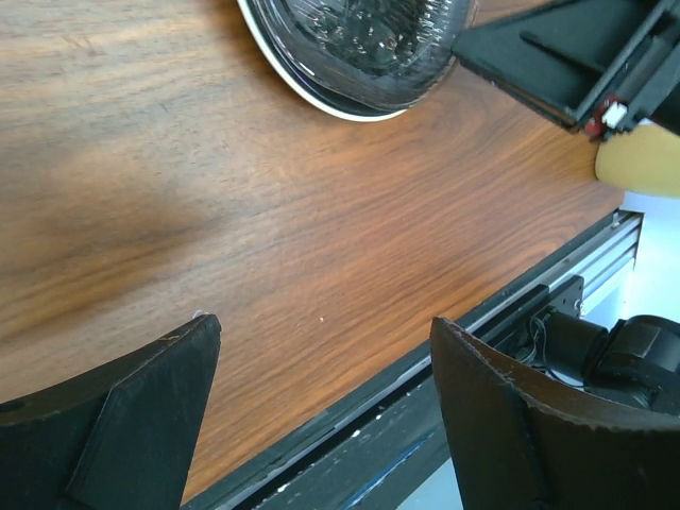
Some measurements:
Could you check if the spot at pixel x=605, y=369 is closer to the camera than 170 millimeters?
no
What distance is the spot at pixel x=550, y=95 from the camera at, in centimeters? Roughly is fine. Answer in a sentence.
The distance from the camera to the spot at pixel x=550, y=95 is 21 centimeters.
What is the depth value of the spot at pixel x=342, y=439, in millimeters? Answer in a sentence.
The spot at pixel x=342, y=439 sits 309 millimeters from the camera.
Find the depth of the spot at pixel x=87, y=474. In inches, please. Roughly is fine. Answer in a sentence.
The spot at pixel x=87, y=474 has a depth from the camera of 3 inches.
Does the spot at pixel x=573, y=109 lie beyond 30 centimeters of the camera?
no
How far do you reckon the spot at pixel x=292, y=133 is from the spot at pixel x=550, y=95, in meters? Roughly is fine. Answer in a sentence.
As the crow flies, the spot at pixel x=292, y=133 to the spot at pixel x=550, y=95 is 0.13 meters.
